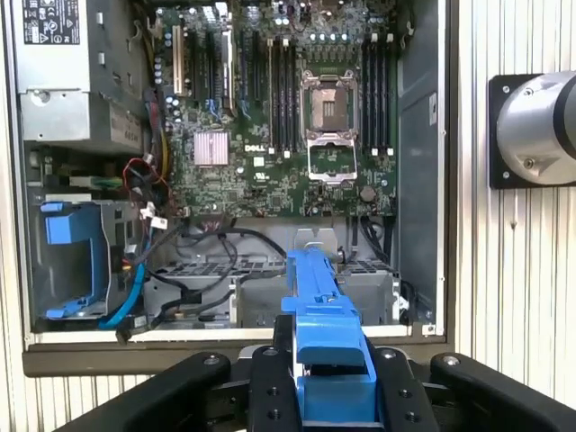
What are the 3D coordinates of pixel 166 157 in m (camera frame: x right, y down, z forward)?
(-0.144, -0.075, 0.423)

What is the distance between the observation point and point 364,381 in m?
0.099

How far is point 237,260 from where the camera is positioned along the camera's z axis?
0.506 meters

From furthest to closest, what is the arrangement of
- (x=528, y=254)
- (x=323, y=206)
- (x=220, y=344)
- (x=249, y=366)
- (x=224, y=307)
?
(x=528, y=254), (x=323, y=206), (x=224, y=307), (x=220, y=344), (x=249, y=366)

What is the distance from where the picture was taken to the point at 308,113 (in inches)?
18.96

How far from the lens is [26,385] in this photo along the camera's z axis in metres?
0.528

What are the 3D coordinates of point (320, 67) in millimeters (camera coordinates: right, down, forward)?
(45, -208, 479)

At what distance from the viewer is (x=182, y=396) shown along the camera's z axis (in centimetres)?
9.3

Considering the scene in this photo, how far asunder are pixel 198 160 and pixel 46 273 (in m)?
0.220

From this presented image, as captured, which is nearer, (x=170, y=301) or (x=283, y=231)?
(x=170, y=301)

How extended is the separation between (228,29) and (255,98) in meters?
0.090

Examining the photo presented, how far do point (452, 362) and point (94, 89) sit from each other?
0.372 meters

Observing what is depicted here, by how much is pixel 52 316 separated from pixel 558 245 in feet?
2.206

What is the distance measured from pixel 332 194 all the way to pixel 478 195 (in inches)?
8.78

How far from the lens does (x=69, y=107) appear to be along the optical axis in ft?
1.095

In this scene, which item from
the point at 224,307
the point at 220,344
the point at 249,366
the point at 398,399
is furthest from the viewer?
the point at 224,307

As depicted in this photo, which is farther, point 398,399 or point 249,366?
point 249,366

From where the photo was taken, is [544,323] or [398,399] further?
[544,323]

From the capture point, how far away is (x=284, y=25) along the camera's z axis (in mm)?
473

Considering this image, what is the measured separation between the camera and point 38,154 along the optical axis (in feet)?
1.163

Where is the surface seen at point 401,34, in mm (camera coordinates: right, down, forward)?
(151, -246, 466)

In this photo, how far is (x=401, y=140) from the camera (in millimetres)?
479

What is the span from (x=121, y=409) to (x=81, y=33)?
0.362 m
